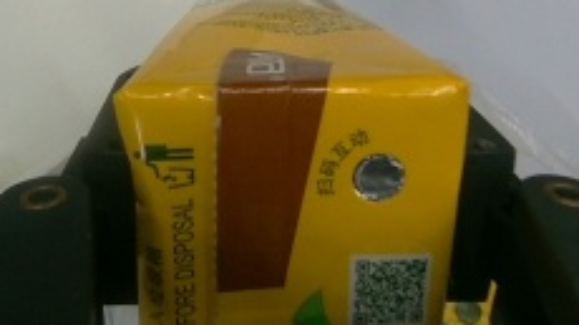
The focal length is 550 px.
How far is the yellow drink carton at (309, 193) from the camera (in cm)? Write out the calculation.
Real span: about 4.1 cm
Edges: (139, 193), (454, 193)
Span in the image = 454 - 139 = 315 px
Depth = focal length * real span / span in the image = 550 * 4.1 / 315 = 7.2 cm
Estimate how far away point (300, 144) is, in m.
0.069
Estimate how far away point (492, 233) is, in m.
0.078
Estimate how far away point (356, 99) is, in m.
0.068
